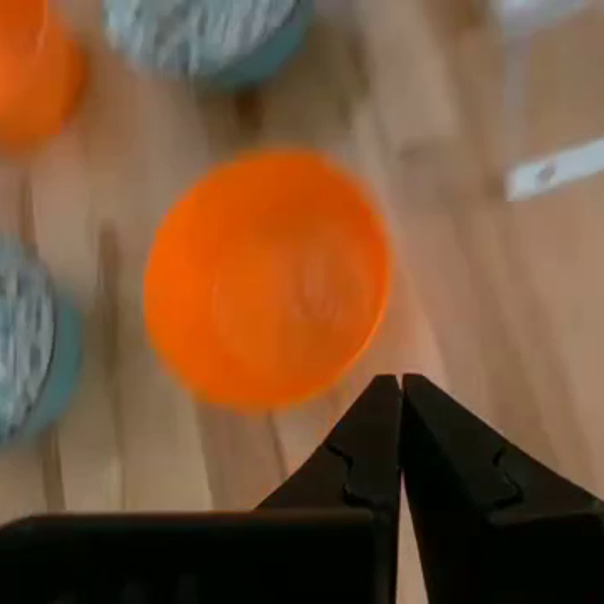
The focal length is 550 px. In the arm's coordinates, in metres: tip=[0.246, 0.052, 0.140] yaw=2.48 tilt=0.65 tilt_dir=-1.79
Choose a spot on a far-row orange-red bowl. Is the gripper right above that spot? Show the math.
Far-row orange-red bowl: at (267, 275)
Where the gripper would land: (477, 413)
Error right in the picture: about -0.105 m
Error up in the picture: about 0.072 m
Picture right, in the arm's axes = (cos(yaw), sin(yaw)) = (cos(2.48), sin(2.48)) = (-0.789, 0.614)
Picture up, in the arm's axes = (-sin(yaw), cos(yaw)) = (-0.614, -0.789)
Move = error right * picture right + error up * picture up = -0.105 * (-0.789, 0.614) + 0.072 * (-0.614, -0.789) = (0.039, -0.121) m
New position = tip + move = (0.246, 0.052) + (0.039, -0.121) = (0.285, -0.069) m
Length of the move = sqrt(0.039^2 + (-0.121)^2) = 0.127 m
Lined up (within 0.02 m)? 0.127 >= 0.02, so no
